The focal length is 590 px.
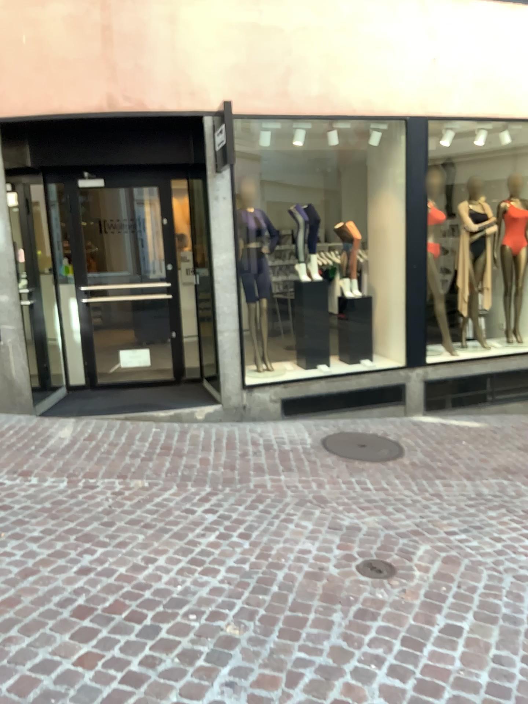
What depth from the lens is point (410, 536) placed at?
3.34 metres

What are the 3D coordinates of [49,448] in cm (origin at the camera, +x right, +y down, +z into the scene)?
(-167, 76, 458)

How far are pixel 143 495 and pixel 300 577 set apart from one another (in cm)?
137

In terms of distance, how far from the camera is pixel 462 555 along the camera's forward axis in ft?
10.2

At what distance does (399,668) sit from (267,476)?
2207 millimetres

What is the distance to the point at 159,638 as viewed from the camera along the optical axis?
7.48 feet

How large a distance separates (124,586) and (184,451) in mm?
2150

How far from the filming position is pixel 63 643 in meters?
2.23

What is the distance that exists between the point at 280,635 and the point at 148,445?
2745 mm

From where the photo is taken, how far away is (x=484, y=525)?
3.54 meters

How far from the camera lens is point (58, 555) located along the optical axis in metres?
2.91

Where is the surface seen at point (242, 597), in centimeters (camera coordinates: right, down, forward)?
(-10, 109, 261)

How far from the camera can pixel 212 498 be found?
3811 millimetres

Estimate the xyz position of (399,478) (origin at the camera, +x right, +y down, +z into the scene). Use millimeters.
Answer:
(989, 952, 4387)

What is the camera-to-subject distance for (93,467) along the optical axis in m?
4.23

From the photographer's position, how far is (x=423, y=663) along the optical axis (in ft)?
7.21
